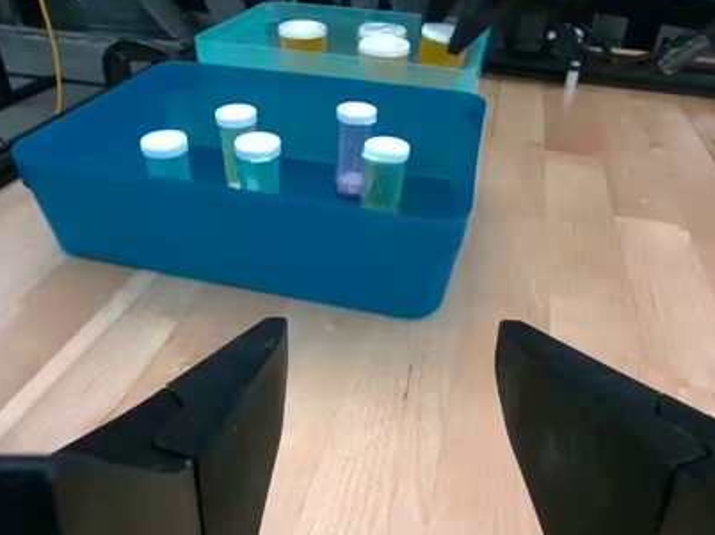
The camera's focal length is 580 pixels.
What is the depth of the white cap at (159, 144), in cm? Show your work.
True size ≈ 2.7 cm
Opposite edges: (141, 144), (187, 144)
Size in the image = 187 - 141 = 46 px
Depth = focal length × true size / size in the image = 580 × 2.7 / 46 = 34.0 cm
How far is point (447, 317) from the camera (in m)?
0.320
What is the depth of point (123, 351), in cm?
28.9
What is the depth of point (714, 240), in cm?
39.2
